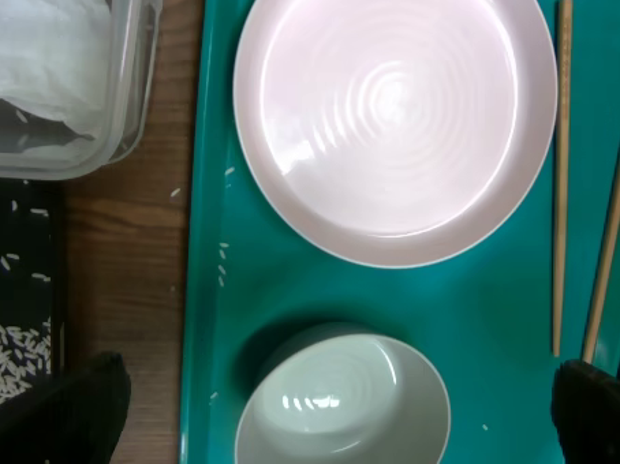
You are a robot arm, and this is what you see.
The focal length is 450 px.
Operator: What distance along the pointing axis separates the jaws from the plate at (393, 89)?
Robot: 19.2 cm.
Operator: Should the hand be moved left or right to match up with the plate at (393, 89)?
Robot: Right.
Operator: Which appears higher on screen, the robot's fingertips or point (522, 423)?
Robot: The robot's fingertips.
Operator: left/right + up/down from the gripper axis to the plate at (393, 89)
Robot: Right: 3.0 cm / up: 2.7 cm.
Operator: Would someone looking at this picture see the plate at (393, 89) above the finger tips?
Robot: Yes.
